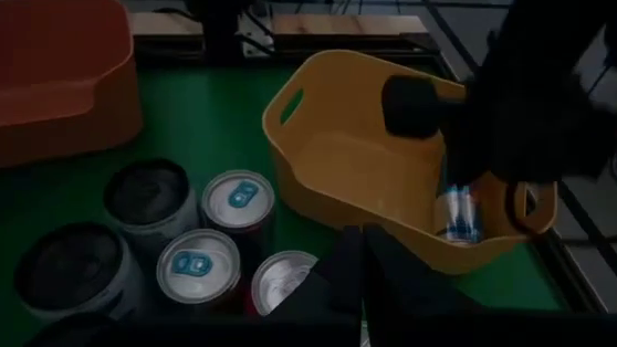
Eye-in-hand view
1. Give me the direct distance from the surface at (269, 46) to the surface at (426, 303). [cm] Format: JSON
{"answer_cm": 59.7}
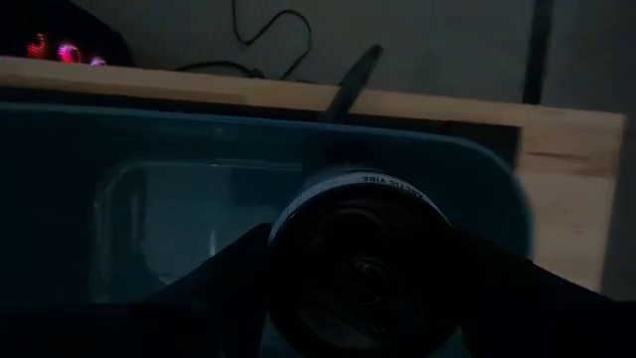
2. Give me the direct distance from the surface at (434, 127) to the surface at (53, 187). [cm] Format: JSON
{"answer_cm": 27.2}
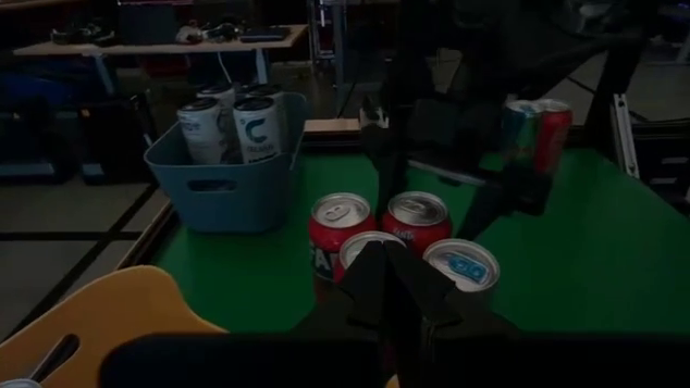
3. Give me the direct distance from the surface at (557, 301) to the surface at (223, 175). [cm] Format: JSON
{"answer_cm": 40.5}
